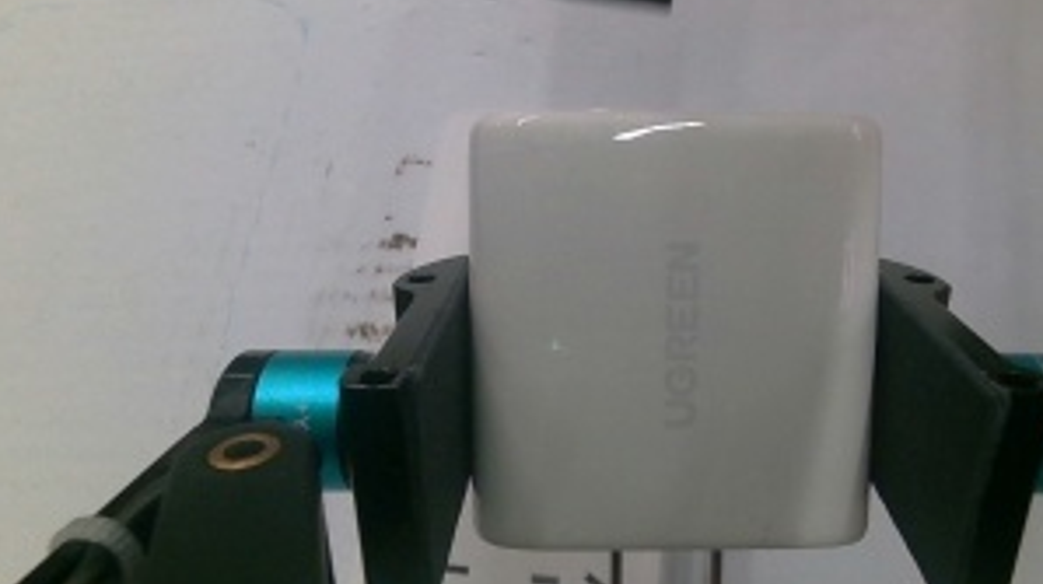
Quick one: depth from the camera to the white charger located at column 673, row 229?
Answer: 3.6in.
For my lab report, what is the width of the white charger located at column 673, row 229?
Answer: 1.9in.
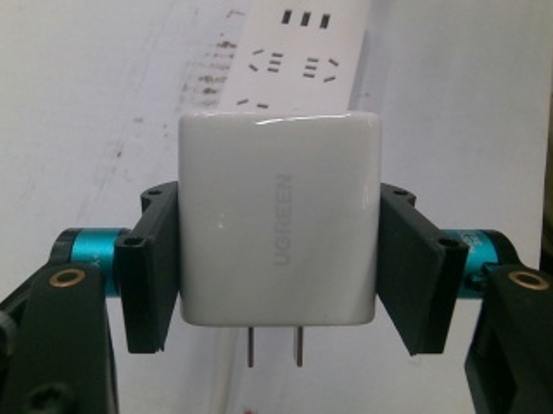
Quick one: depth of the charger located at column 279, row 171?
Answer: 3.6in.
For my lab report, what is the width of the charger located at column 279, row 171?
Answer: 2.0in.
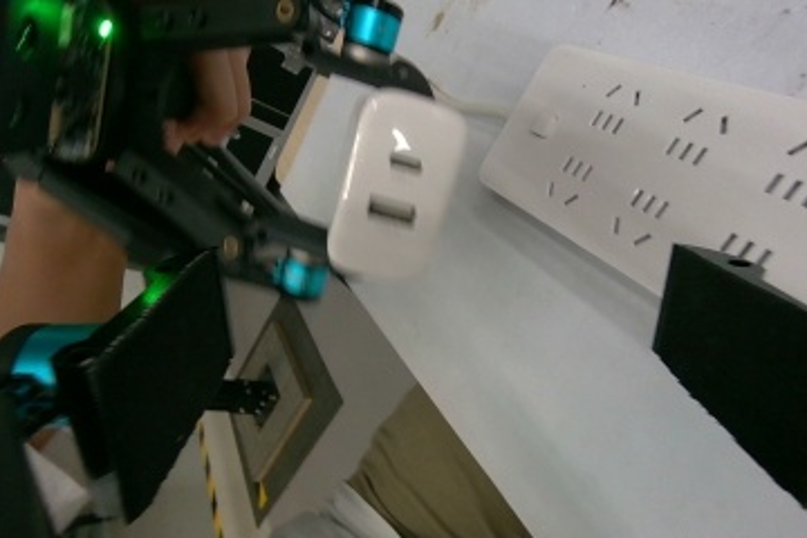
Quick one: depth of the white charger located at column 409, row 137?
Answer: 5.1in.
